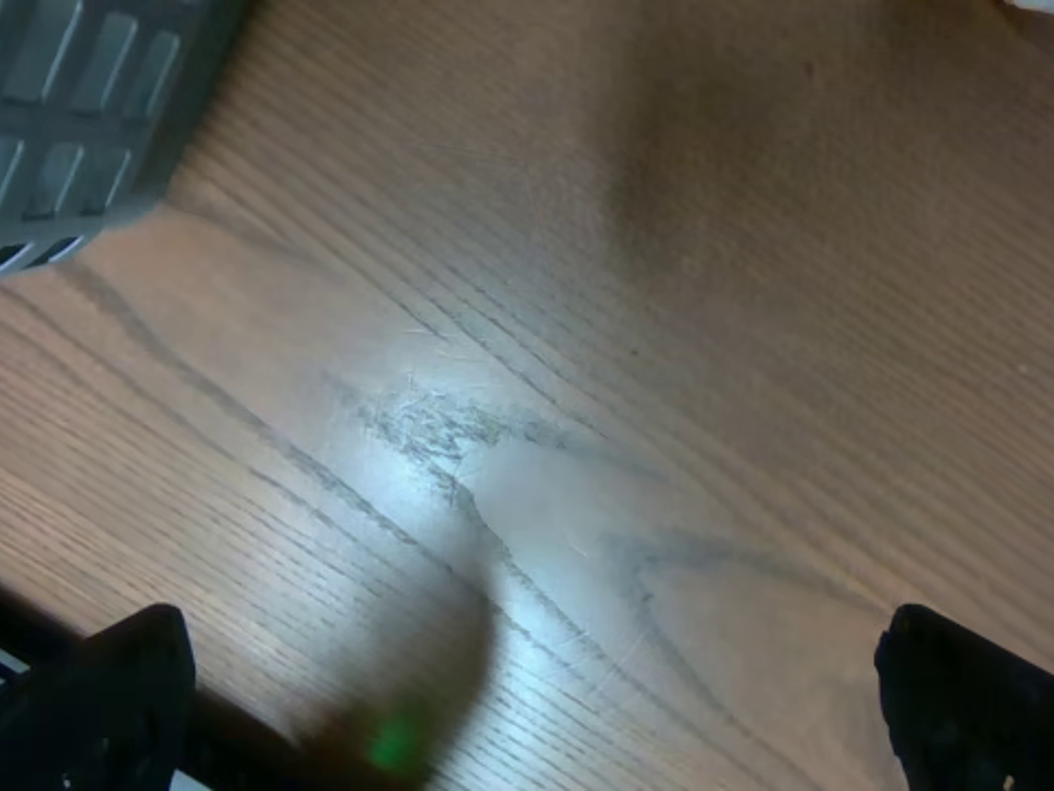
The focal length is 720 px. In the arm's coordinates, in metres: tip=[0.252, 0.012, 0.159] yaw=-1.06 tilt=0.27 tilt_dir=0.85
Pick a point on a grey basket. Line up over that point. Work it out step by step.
Grey basket: at (12, 108)
Where the gripper would land: (568, 399)
Offset right in the picture ≈ -0.123 m
Offset up in the picture ≈ 0.083 m
Picture right, in the arm's axes = (cos(yaw), sin(yaw)) = (cos(-1.06), sin(-1.06)) = (0.489, -0.872)
Picture up, in the arm's axes = (-sin(yaw), cos(yaw)) = (0.872, 0.489)
Move = offset right × picture right + offset up × picture up = -0.123 × (0.489, -0.872) + 0.083 × (0.872, 0.489) = (0.012, 0.148) m
Goal = tip + move = (0.252, 0.012) + (0.012, 0.148) = (0.264, 0.160) m
Length of the move = √(0.012² + 0.148²) = 0.148 m
Already lined up (within 0.02 m)? 0.148 ≥ 0.02, so no
